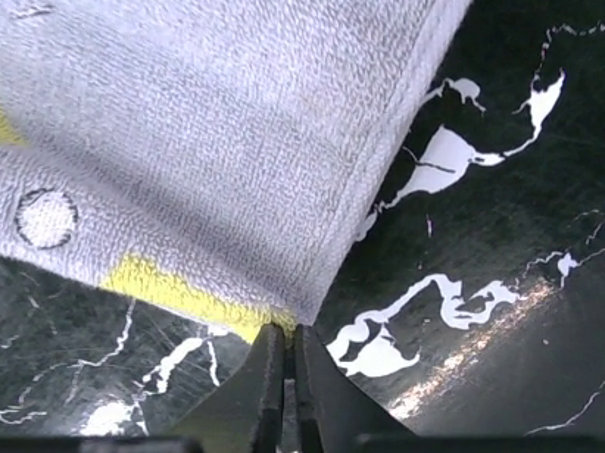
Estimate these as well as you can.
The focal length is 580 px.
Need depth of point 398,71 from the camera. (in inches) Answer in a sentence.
The scene depth at point 398,71 is 6 in.

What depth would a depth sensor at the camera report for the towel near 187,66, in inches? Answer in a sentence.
The distance between the lens and the towel near 187,66 is 6 in.

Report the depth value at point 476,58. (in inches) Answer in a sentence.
Point 476,58 appears at a camera distance of 6 in.

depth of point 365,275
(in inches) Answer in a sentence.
Point 365,275 has a depth from the camera of 7 in.

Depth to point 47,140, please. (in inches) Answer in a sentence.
The z-distance from the camera to point 47,140 is 6 in.

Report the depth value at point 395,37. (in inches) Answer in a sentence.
Point 395,37 sits 6 in from the camera.

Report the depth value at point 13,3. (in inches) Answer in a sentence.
From the lens, point 13,3 is about 6 in away.

